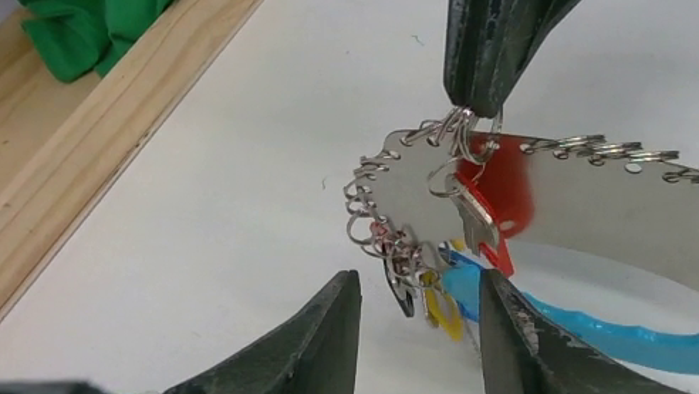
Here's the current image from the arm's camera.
left/right distance from the fingertips to the light-blue handle at column 684, row 353
Right 0.100 meters.
In the approach direction, what's the distance between the fingertips and the light-blue handle at column 684, row 353?
0.010 meters.
